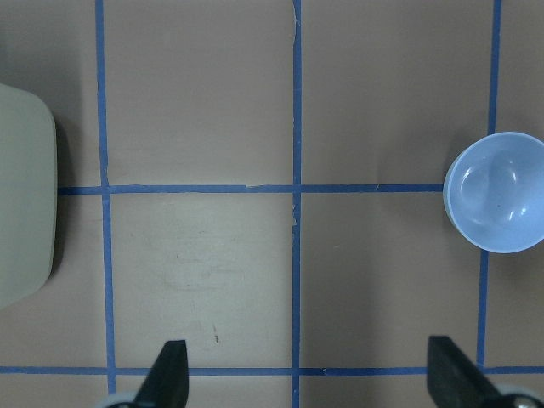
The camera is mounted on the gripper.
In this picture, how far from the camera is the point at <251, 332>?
approximately 51.2 cm
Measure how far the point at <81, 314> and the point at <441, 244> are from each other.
approximately 47.3 cm
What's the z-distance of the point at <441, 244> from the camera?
approximately 50.2 cm
